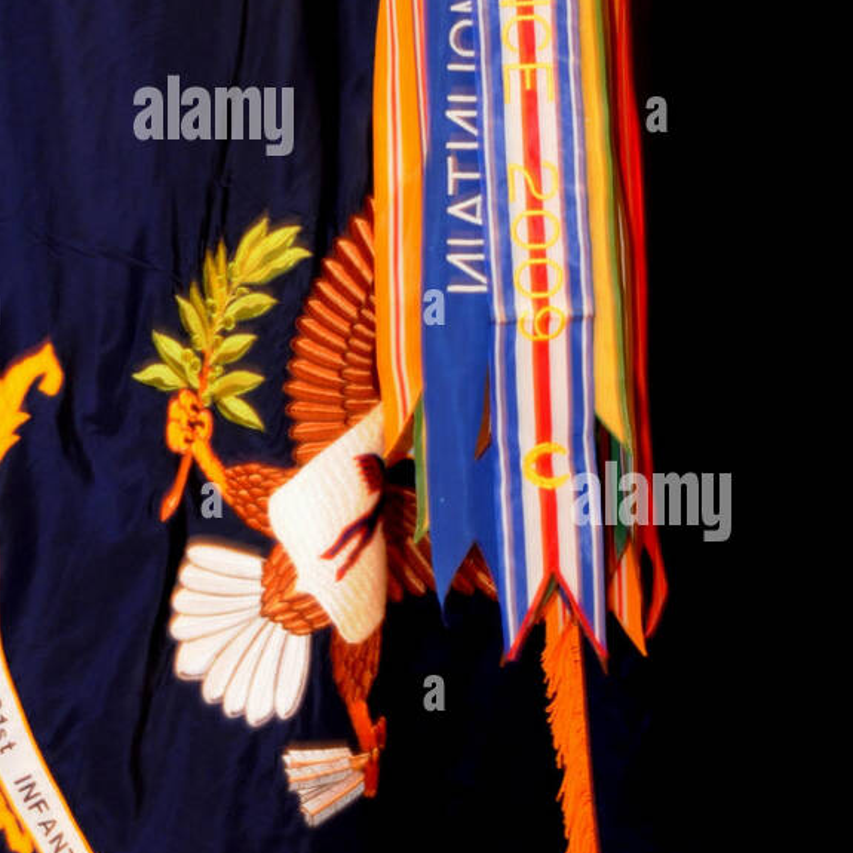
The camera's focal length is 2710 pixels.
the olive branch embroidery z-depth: 5.7 feet.
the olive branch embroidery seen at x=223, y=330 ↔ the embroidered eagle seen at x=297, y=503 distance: 0.4 feet.
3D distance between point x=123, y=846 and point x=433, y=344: 1.2 feet.
